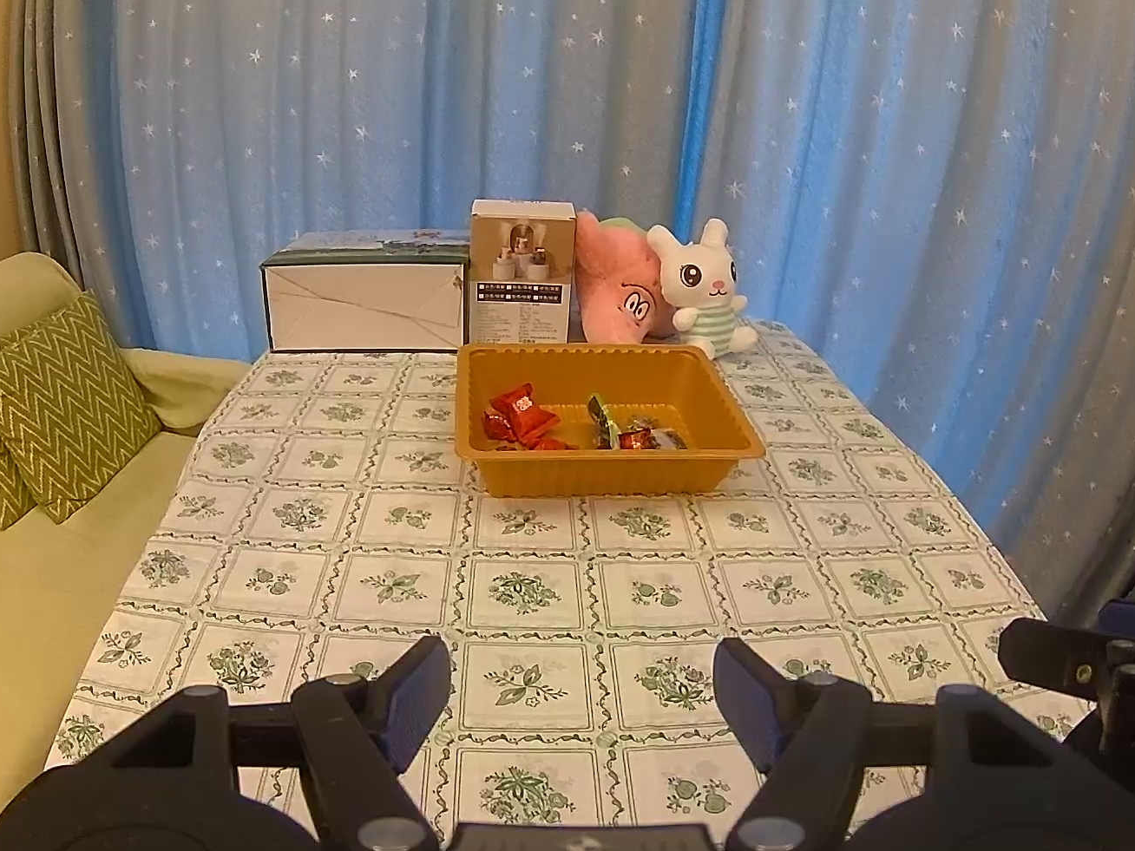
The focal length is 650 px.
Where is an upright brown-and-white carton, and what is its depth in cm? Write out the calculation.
Position in the image: (523, 274)
Edge pixels: (470, 270), (572, 273)
Size in the image = sqrt((572 - 470)^2 + (273 - 270)^2) = 102 px
Physical size: about 13.1 cm
Depth = focal length * physical size / size in the image = 650 * 13.1 / 102 = 83.5 cm
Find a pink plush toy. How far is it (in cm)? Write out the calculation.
Position in the image: (621, 291)
Edge pixels: (576, 282), (660, 269)
Size in the image = sqrt((660 - 576)^2 + (282 - 269)^2) = 85 px
Physical size: about 11.2 cm
Depth = focal length * physical size / size in the image = 650 * 11.2 / 85 = 85.6 cm
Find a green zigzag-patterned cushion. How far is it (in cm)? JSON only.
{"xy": [49, 409], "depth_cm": 92.5}
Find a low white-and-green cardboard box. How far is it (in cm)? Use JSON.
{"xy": [365, 304], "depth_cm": 77.2}
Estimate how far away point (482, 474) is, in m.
0.554
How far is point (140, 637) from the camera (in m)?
0.395
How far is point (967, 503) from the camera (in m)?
1.250
